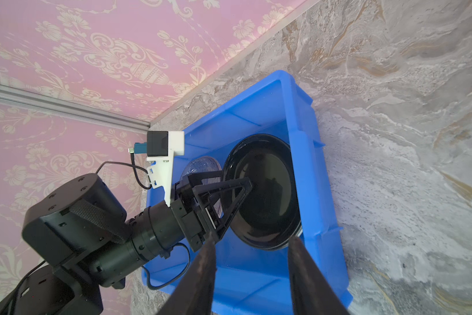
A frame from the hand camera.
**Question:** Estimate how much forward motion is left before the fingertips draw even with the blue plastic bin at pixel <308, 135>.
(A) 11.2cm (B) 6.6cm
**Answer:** (A)

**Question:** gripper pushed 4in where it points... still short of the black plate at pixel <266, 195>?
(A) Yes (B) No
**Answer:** (A)

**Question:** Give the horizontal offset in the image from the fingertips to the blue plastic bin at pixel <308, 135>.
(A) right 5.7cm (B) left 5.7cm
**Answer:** (A)

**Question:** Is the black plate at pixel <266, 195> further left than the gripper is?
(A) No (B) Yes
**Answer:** (A)

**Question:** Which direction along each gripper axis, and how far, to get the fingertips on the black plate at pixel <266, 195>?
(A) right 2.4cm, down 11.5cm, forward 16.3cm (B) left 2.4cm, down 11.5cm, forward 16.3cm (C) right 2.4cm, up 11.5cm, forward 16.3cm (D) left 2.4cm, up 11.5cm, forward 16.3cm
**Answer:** (A)

